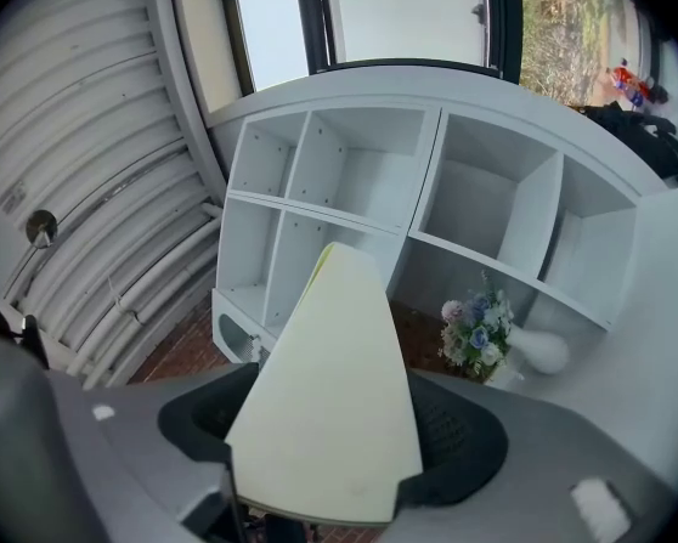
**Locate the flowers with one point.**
(475, 323)

